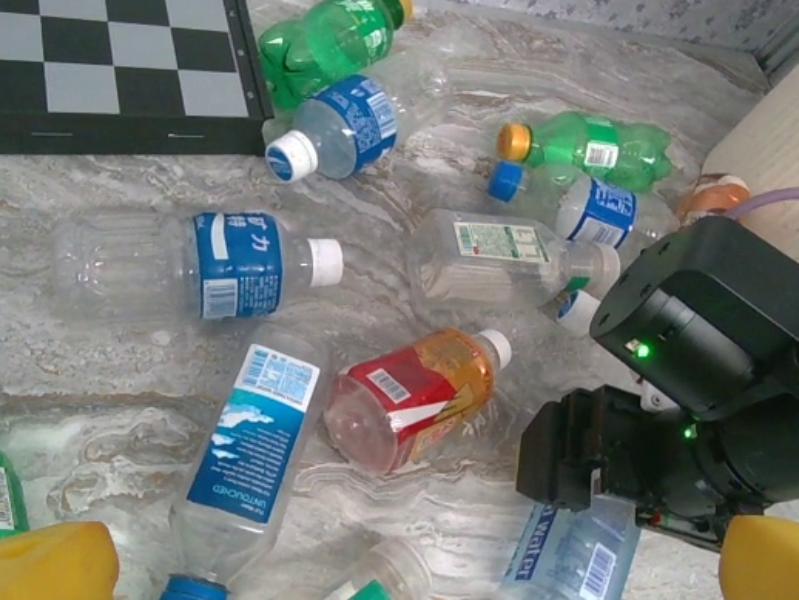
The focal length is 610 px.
Question: Turning the picture 90 degrees clockwise into portrait, which half would hold the chessboard at 40,54, the bottom or top?
Answer: Top

Question: Which direction, left or right, would a camera pan that heads away from the blue-labelled bottle at 230,503?
Answer: Right

Question: Cropping in from just one edge, from which edge, top or bottom, would the green bottle at 312,51 survive longer than the blue label at 239,252?
Answer: Bottom

